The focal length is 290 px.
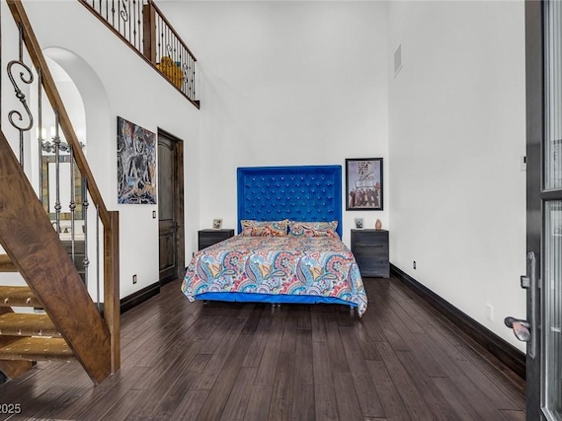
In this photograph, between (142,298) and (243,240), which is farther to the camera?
(243,240)

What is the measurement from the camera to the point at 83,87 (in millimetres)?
2938

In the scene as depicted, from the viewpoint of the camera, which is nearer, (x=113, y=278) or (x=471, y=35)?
(x=113, y=278)

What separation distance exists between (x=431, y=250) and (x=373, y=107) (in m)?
2.92

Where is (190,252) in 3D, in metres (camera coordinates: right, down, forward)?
(-1.57, 0.73, 4.95)

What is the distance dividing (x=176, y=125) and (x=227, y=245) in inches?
86.2

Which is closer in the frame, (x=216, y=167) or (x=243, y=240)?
(x=243, y=240)

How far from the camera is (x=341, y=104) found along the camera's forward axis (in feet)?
17.0

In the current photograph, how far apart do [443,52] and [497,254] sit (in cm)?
208

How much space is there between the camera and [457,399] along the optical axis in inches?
66.5

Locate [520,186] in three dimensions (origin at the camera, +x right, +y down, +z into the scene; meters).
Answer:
(1.58, -0.16, 1.90)

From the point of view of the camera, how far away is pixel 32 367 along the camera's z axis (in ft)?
6.72

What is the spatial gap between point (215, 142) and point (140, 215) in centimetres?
232

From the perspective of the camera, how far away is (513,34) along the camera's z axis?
1.95 m

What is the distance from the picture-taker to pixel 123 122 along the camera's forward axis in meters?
3.20

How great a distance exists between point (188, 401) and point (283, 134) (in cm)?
440

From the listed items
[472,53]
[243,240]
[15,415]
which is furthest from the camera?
[243,240]

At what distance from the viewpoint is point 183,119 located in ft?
15.5

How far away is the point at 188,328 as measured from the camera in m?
2.72

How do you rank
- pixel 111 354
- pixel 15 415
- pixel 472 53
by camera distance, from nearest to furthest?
pixel 15 415 < pixel 111 354 < pixel 472 53

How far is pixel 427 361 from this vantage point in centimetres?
211

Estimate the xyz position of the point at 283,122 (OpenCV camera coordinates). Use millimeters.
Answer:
(51, -1603, 5254)

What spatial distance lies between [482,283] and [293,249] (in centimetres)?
177
